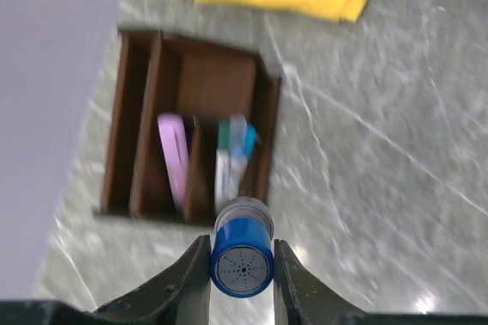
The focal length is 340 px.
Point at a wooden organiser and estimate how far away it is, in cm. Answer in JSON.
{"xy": [173, 74], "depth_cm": 34.6}
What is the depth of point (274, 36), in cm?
42.9
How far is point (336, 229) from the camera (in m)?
0.403
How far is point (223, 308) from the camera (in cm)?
43.0
